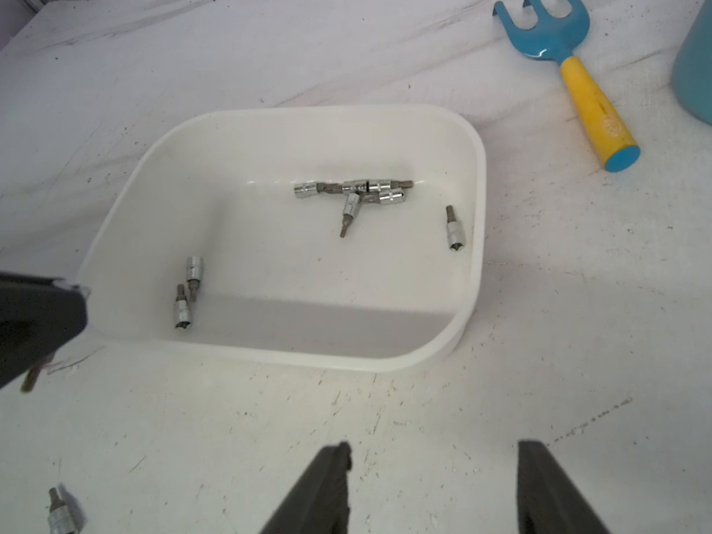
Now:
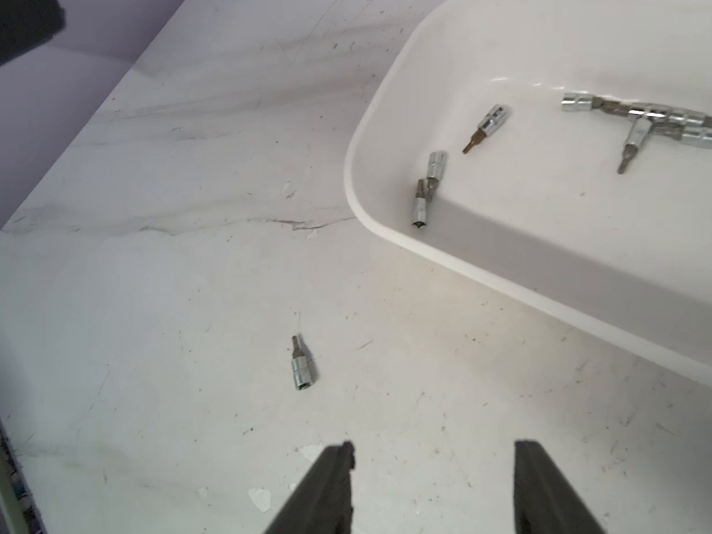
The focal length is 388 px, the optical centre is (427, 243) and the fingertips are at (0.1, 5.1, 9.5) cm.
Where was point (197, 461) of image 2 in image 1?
out of view
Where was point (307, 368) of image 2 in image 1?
[69, 516]
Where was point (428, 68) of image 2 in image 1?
[165, 188]
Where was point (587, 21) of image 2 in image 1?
[289, 131]
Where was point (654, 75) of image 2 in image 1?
[354, 160]
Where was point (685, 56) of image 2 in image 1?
[361, 145]
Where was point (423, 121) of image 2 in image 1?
[174, 233]
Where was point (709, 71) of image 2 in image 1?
[380, 152]
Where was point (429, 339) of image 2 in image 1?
[204, 430]
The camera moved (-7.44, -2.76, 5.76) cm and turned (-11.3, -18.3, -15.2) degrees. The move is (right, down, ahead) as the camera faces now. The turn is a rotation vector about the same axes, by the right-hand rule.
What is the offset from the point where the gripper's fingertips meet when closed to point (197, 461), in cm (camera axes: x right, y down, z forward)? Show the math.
Same point in image 1: out of view, so can't triangulate
Depth by eye ≈ 26.1 cm
Right of the camera ≈ -15.5 cm
Down from the camera ≈ 13.7 cm
From the fingertips = (right, down, depth) − fingertips = (-15.5, 13.7, 26.1) − (0.1, 5.1, 9.5) = (-15.6, 8.6, 16.6) cm
Between the fingers? no
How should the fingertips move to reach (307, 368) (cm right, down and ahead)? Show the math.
Same point in image 1: (69, 516)
Lens distortion: small
With the camera's turn undone = (69, 516) rotated by (11.3, 18.3, 15.2) degrees = (235, 315)
Parallax in x = 235 − 307 = -72 px
Pixels from centre = 235 − 427 = -192 px
Depth = (focal length × move right − pixels from centre × move ahead) ÷ parallax = (388 × (-7.44) − (-192) × 5.76) ÷ (-72) = (-2886.72 − (-1105.92)) ÷ (-72) = -1780.8 ÷ (-72) = 24.7 cm
Right of the camera ≈ -7.6 cm
Down from the camera ≈ 7.4 cm
From the fingertips = (right, down, depth) − fingertips = (-7.6, 7.4, 24.7) − (0.1, 5.1, 9.5) = (-7.7, 2.3, 15.2) cm
Between the fingers? no
